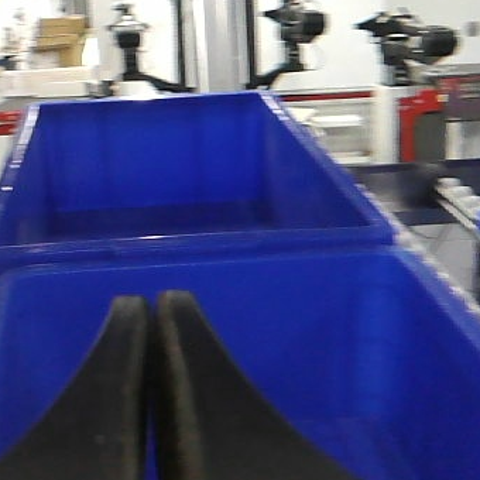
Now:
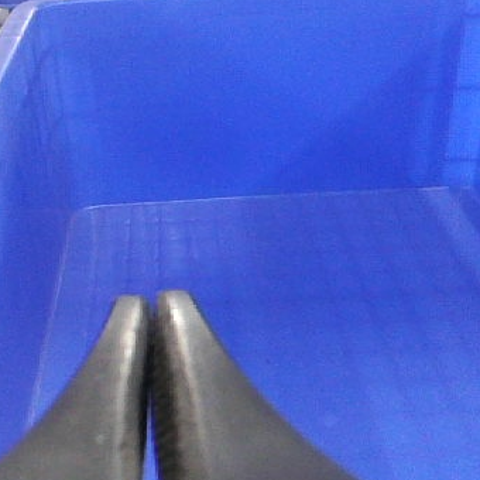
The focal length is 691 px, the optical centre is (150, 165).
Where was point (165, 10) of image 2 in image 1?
[122, 281]
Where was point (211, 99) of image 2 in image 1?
hidden
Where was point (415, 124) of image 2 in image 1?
[329, 366]
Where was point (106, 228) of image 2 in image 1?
hidden
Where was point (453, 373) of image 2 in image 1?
out of view
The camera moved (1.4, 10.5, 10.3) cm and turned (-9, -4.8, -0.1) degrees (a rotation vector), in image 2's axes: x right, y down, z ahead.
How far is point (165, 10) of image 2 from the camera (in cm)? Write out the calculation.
Match in image 1: (122, 281)
Lens distortion: small
Corrected for the turn = (122, 281) rotated by (9, 4.8, 0.1) degrees = (180, 171)
Disparity in y = 171 − 10 = 161 px
Pixels from centre = 171 − 165 = 6 px
Depth = (focal length × move down − pixels from centre × move ahead) ÷ disparity = (691 × 10.5 − 6 × 10.3) ÷ 161 = (7255.5 − 61.8) ÷ 161 = 7193.7 ÷ 161 = 44.7 cm
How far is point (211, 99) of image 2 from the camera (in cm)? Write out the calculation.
Match in image 1: hidden, so can't triangulate
Depth ≈ 47.8 cm
